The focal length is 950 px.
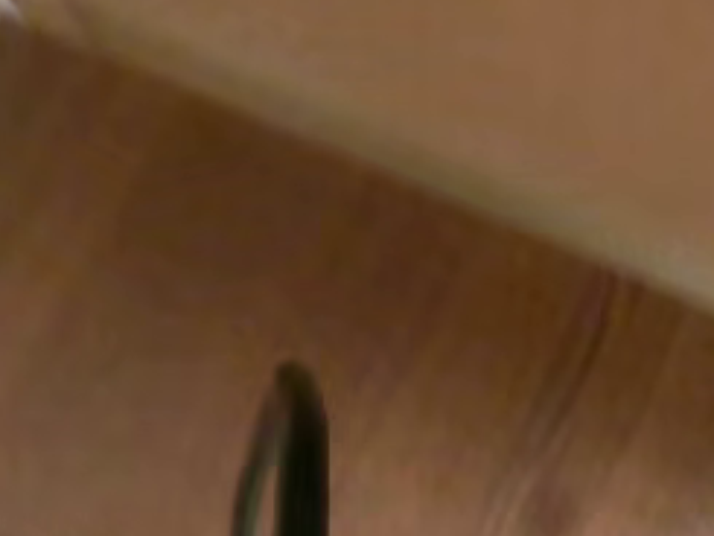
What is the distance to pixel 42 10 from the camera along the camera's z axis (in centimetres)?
55.3

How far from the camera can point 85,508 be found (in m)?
0.463

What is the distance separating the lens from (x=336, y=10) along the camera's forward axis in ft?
1.320

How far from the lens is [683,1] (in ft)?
0.996

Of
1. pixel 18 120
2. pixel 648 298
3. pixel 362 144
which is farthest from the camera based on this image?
pixel 18 120

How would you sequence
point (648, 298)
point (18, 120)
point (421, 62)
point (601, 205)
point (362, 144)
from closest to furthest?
1. point (421, 62)
2. point (601, 205)
3. point (648, 298)
4. point (362, 144)
5. point (18, 120)

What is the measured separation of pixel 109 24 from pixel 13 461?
0.245 m

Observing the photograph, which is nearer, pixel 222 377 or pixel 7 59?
pixel 222 377

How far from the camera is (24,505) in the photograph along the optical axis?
0.467 m

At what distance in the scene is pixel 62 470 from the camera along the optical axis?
472 millimetres

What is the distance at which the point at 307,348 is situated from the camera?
0.482 meters

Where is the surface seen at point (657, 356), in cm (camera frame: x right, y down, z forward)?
(14.4, 4.3, 46.3)

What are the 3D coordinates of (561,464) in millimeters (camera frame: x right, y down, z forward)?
(96, 93, 449)

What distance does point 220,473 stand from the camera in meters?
0.463

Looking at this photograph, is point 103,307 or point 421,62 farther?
point 103,307

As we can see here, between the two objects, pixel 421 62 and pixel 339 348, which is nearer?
pixel 421 62

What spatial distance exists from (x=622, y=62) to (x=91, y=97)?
32.5cm

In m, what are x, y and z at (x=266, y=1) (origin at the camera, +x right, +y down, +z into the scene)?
(-0.041, -0.120, 0.429)

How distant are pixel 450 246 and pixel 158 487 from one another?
192 mm

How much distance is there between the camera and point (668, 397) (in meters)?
0.456

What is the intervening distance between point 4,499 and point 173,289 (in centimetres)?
13.7

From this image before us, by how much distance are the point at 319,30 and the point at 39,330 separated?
0.724 feet

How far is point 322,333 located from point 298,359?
0.059 feet
